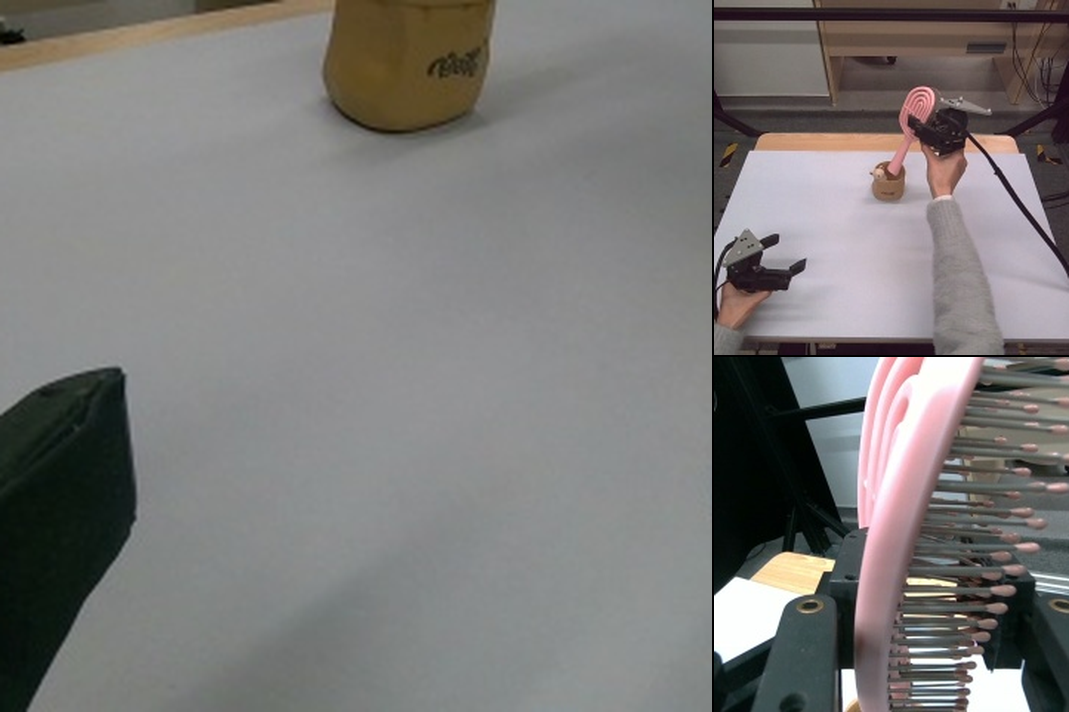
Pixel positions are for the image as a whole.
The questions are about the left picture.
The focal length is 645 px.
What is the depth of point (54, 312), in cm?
21.1
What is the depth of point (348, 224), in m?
0.26
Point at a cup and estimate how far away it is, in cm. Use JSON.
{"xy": [407, 66], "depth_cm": 29.8}
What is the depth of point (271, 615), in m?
0.14
